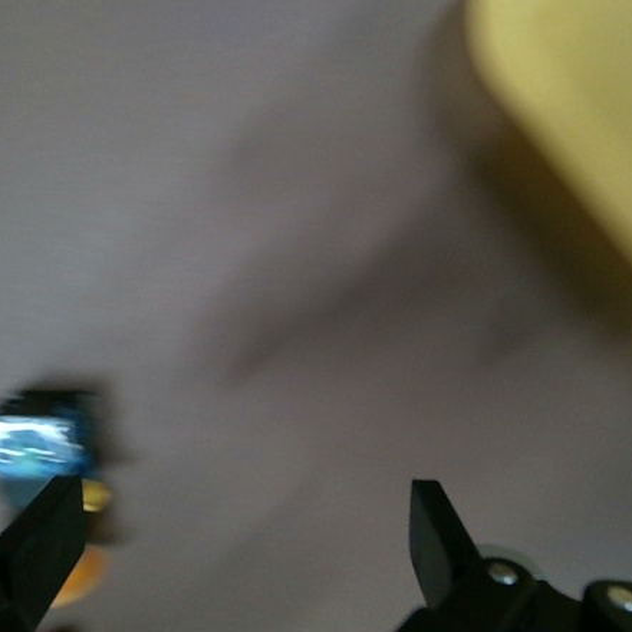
Relative to the gripper, the yellow tray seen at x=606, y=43 is on the right.
To point straight at the yellow tray, the robot's hand shifts in its camera picture up.
The range from the camera to the yellow tray is 0.200 m.
